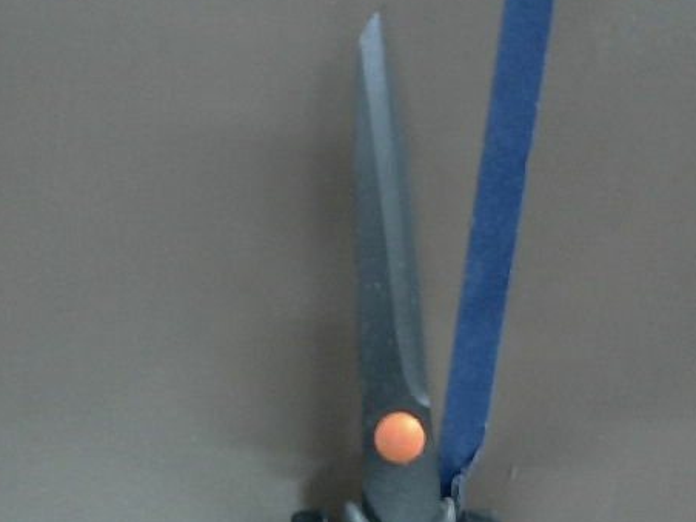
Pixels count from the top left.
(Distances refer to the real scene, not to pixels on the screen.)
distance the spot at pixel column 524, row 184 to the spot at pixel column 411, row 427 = 5.5 centimeters
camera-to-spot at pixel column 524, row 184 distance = 14.8 centimeters
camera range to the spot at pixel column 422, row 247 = 14.8 centimeters
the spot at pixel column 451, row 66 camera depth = 14.5 centimeters
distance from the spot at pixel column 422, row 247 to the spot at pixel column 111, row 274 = 6.4 centimeters
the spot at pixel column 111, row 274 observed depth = 14.5 centimeters
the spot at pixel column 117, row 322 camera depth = 14.6 centimeters
